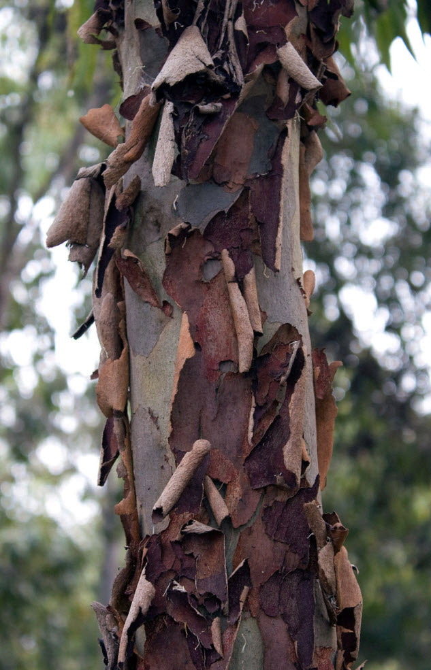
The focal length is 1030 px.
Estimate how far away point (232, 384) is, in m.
1.280
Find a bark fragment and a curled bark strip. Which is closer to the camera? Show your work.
Bark fragment: pixel (180, 479), depth ≈ 125.0 cm
Curled bark strip: pixel (324, 410), depth ≈ 140.3 cm
Comparison: 125.0 < 140.3
Answer: bark fragment
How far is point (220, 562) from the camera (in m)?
1.232
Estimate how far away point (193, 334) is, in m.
1.298
